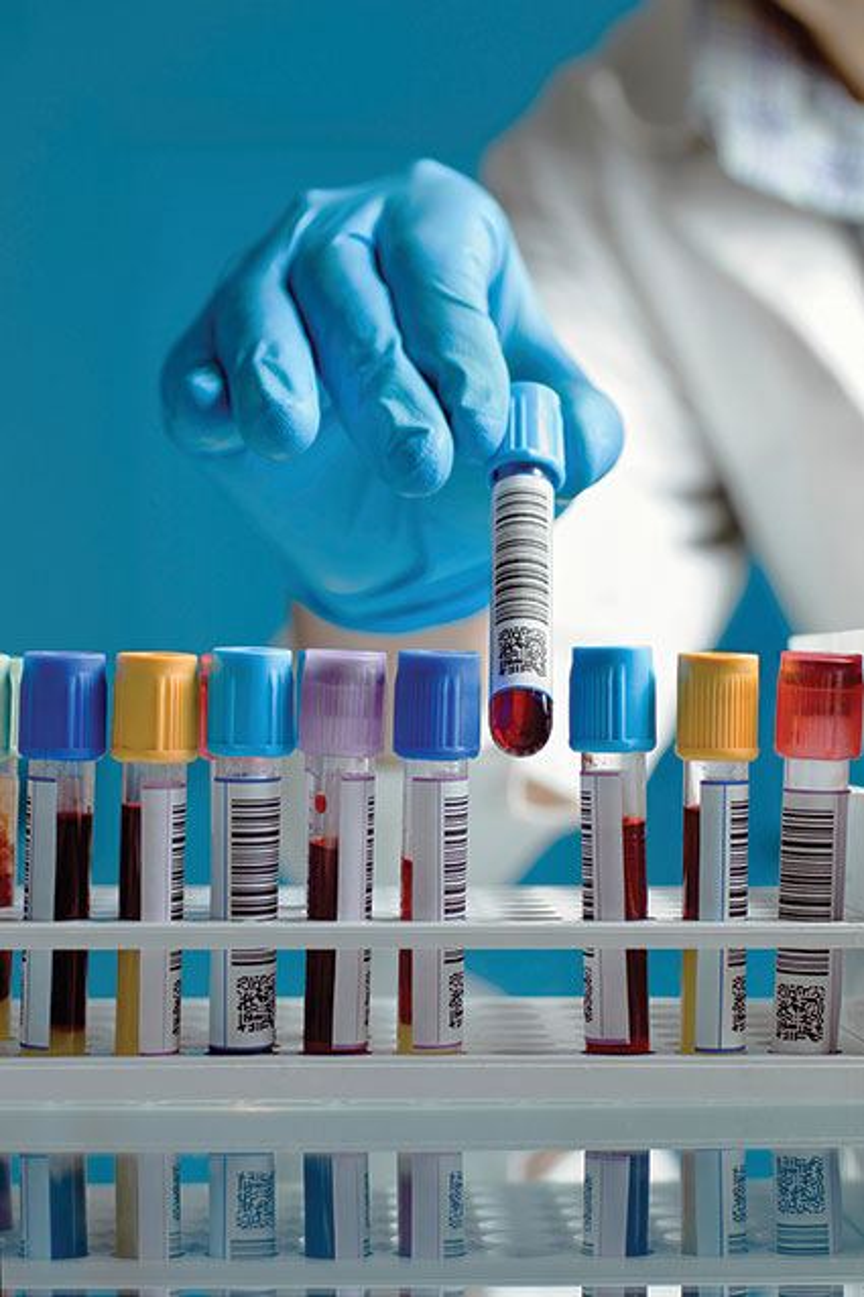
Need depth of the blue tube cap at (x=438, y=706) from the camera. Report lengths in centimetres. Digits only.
43.3
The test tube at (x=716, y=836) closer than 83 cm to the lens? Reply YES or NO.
YES.
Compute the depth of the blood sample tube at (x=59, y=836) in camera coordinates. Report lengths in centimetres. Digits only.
43.4
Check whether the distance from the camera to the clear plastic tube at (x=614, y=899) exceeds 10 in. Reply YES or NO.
YES.
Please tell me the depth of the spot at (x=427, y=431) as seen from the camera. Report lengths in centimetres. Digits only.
48.4
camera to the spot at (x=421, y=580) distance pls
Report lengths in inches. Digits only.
24.1
